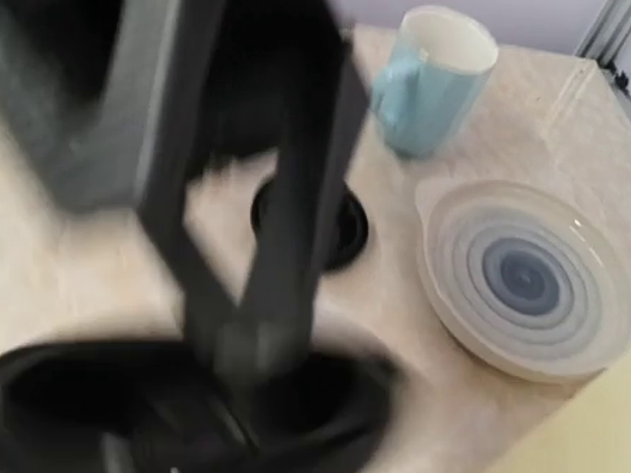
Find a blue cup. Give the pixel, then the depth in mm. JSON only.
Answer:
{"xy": [432, 77], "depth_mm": 545}

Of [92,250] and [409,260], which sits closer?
[92,250]

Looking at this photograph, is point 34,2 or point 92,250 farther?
point 92,250

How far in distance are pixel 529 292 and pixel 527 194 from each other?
0.102 metres

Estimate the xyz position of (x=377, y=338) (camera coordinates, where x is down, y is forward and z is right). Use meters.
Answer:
(0.072, 0.503, 0.044)

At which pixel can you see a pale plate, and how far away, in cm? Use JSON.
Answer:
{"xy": [530, 281], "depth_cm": 55.9}

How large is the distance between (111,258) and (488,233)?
299mm

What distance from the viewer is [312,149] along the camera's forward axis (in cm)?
14.4

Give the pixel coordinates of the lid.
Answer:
(179, 463)

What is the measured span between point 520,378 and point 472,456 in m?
0.079

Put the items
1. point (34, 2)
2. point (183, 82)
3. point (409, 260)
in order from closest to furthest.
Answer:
point (183, 82) → point (34, 2) → point (409, 260)

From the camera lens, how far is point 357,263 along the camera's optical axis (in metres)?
0.541

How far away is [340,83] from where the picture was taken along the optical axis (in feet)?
0.499

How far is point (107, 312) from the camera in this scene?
0.462 metres

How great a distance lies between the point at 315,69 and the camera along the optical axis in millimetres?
157

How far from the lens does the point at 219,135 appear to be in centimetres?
15.7

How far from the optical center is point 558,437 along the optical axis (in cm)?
35.8

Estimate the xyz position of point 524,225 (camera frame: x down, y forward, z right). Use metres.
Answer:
(-0.009, 0.596, 0.177)

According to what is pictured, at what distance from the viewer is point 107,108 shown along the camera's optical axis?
84mm

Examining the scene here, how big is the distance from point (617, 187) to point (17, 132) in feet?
2.236
